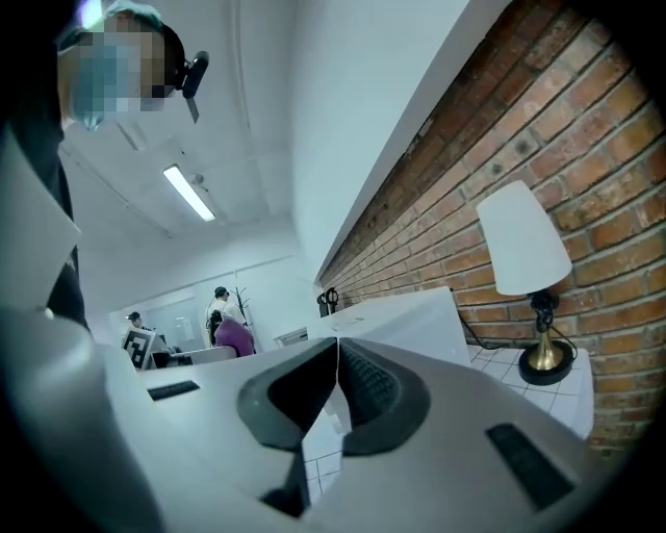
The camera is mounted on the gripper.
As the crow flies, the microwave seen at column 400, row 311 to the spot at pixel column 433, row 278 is 38.4 centimetres.
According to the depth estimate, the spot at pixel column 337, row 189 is 80.0 centimetres from the camera.
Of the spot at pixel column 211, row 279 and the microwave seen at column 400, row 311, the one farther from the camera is the spot at pixel column 211, row 279.
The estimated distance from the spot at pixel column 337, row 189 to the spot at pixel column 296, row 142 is 106.3 centimetres.
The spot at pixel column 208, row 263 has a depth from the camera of 278.9 centimetres.
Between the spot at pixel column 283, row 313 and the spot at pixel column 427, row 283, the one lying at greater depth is the spot at pixel column 283, row 313.
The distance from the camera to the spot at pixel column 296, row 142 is 133.0 centimetres.
